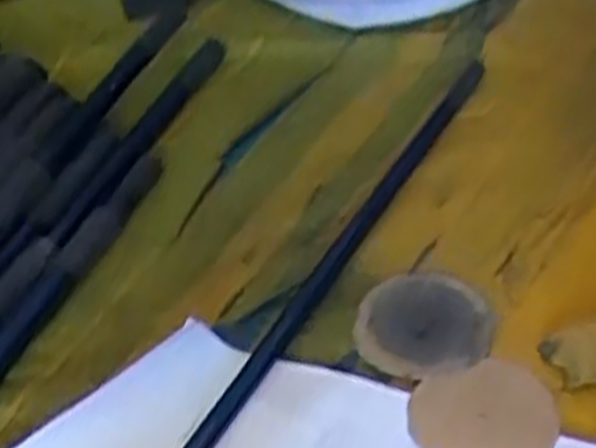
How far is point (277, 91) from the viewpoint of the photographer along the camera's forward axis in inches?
21.67

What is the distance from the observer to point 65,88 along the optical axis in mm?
564

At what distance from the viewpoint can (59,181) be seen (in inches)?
19.38

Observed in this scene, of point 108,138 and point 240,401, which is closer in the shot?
point 240,401

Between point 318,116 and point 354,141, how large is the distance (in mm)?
24

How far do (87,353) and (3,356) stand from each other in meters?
0.034

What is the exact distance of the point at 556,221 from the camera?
469 millimetres

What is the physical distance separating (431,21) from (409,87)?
5.2 centimetres

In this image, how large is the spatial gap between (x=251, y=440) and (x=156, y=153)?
0.172m

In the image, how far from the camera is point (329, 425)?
1.337 feet

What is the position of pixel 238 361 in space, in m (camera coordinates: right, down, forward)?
(-0.025, 0.058, 0.432)

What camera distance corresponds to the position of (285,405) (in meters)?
0.418

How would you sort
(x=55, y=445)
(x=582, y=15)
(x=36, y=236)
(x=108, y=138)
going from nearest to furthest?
(x=55, y=445) < (x=36, y=236) < (x=108, y=138) < (x=582, y=15)

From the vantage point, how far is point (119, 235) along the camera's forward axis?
0.489 m

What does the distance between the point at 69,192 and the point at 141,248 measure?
0.141 feet

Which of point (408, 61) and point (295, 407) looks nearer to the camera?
point (295, 407)

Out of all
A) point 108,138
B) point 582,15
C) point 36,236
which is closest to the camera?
point 36,236

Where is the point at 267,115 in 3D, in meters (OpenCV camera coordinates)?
(-0.016, -0.057, 0.544)

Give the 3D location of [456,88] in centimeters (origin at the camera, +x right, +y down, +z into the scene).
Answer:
(8.6, -7.3, 55.2)

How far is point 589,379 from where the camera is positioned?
40.2 cm

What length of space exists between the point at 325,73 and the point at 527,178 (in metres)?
0.135

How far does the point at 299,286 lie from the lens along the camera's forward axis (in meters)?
0.468
